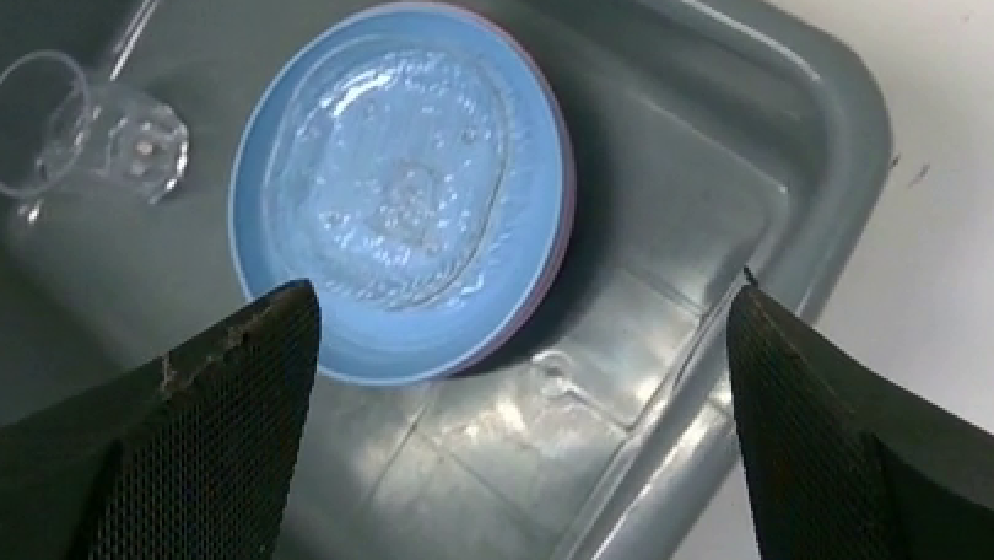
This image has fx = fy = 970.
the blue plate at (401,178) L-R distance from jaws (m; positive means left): 0.080
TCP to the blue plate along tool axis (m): 0.255
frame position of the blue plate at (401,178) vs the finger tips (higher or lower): higher
